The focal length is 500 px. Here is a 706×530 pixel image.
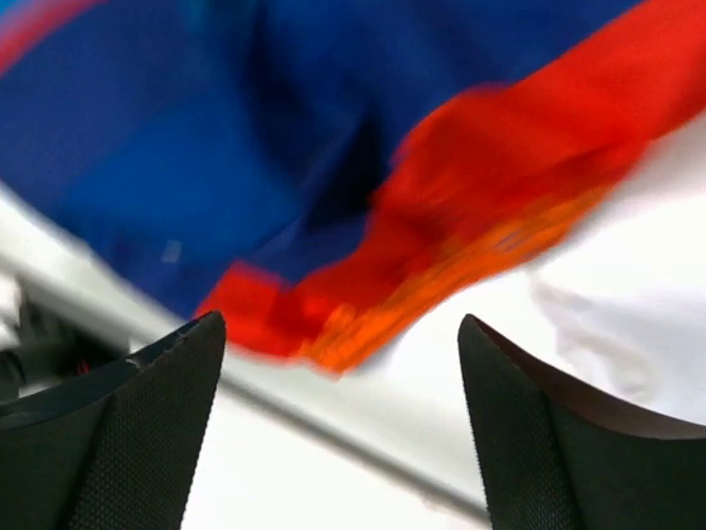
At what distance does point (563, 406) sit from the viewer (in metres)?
0.080

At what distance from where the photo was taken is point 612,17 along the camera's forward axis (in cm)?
17.1

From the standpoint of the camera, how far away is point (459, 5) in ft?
0.639

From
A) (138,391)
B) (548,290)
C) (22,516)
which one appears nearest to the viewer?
(22,516)

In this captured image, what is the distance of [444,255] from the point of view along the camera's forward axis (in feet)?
0.878

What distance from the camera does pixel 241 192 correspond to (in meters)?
0.204

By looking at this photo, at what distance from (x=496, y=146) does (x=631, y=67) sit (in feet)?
0.174

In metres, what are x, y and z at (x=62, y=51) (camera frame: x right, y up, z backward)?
(-0.128, 0.094, -0.217)

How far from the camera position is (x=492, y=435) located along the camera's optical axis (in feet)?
0.355

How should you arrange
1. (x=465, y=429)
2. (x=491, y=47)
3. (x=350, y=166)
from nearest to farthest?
(x=491, y=47) < (x=350, y=166) < (x=465, y=429)

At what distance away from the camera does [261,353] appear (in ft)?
1.076

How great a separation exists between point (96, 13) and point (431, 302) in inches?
8.89

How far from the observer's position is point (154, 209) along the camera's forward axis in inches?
8.62

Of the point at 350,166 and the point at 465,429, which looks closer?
the point at 350,166

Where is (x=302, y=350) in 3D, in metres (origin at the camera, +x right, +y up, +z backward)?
(-0.033, -0.056, -0.329)

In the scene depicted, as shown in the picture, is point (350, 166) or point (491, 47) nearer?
point (491, 47)

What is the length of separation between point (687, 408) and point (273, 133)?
24.2cm

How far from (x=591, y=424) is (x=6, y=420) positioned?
0.083m

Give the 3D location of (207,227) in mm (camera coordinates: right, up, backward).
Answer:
(-63, 16, -214)

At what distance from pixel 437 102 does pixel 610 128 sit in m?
0.065

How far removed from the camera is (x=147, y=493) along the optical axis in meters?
0.096

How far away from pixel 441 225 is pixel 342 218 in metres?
0.048
